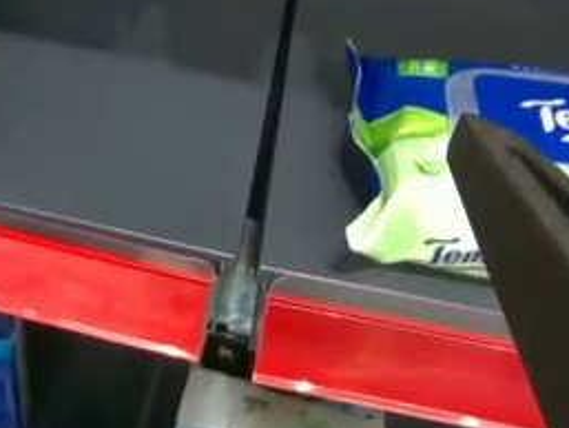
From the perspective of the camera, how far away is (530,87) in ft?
1.14

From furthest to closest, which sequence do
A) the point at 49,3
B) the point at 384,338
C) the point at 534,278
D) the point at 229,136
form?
the point at 49,3
the point at 229,136
the point at 384,338
the point at 534,278

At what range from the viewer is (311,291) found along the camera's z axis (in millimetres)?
317

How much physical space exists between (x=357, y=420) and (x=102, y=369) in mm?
315

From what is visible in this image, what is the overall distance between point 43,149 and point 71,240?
0.06 meters

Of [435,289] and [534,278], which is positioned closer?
[534,278]

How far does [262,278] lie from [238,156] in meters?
0.07

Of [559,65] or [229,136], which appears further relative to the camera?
[559,65]

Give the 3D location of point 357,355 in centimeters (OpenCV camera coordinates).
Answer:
(2.7, 5.7, 31.6)

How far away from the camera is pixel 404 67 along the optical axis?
0.36m

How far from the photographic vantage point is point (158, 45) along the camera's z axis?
1.383 ft

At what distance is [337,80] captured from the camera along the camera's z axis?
42.8 centimetres

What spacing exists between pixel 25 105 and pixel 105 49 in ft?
0.23

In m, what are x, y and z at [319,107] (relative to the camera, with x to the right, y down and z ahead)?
(0.017, -0.057, 0.407)

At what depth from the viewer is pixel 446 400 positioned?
12.60 inches

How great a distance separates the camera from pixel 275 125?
40.2 cm

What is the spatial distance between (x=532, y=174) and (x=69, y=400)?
25.82 inches

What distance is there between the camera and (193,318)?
0.31 m

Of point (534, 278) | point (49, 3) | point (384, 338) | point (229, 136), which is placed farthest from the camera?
point (49, 3)

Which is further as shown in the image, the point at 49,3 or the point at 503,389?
the point at 49,3

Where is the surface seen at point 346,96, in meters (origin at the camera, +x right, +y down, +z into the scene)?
(0.032, -0.065, 0.418)

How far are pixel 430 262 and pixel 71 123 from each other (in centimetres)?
17.9

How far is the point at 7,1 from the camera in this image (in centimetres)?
43.3
